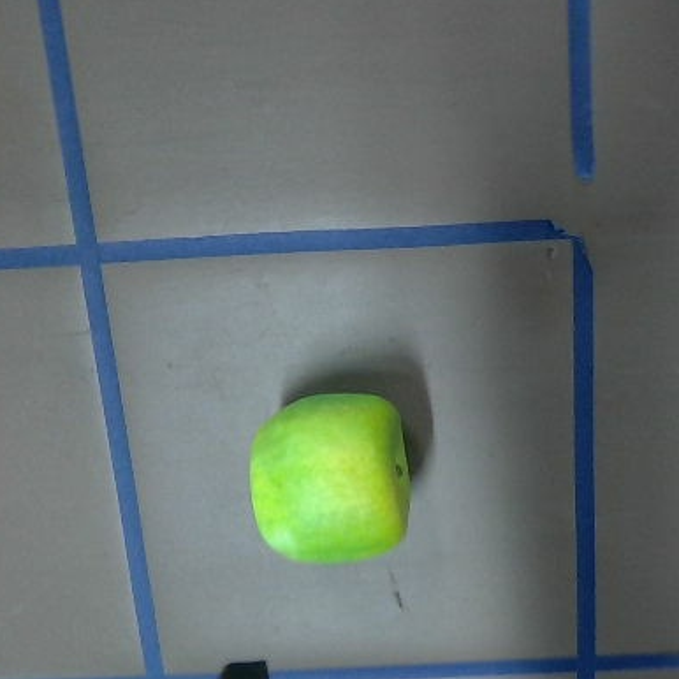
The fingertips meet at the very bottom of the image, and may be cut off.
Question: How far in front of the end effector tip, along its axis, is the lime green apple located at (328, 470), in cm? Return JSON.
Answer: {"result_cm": 18.8}

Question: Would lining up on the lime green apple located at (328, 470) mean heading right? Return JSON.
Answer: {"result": false}

